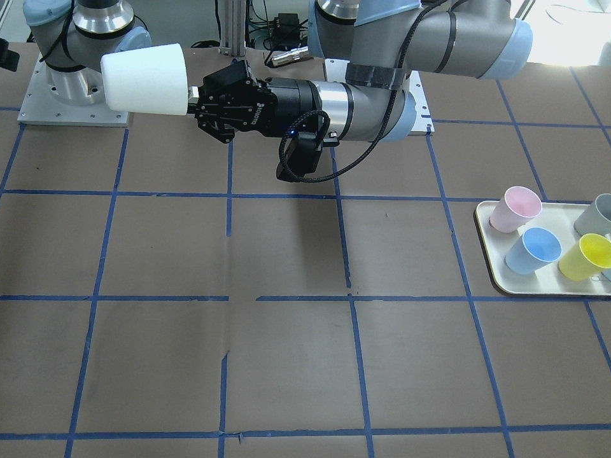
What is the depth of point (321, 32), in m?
0.94
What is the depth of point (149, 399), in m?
0.75
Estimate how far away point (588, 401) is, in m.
0.79
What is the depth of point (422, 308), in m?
0.86
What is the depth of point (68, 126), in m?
1.04
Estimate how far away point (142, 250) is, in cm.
89.9
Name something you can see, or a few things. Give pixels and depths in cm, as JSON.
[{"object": "pale green plastic cup", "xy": [150, 79], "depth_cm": 46.7}, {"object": "pink plastic cup", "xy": [518, 205], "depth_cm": 93.8}, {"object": "silver cylinder connector", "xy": [297, 54], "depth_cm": 118.0}, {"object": "cream plastic tray", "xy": [548, 256], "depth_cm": 87.3}, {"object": "aluminium frame post", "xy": [233, 13], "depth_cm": 109.2}, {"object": "grey plastic cup", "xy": [607, 214], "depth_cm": 92.2}]
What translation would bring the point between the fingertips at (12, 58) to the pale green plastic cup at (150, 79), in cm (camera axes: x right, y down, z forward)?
15.1, 2.7, -1.0
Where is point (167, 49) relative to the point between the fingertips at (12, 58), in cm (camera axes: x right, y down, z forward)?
16.8, -0.8, -0.3
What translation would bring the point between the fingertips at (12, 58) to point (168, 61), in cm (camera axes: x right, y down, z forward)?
17.0, 0.6, -0.5
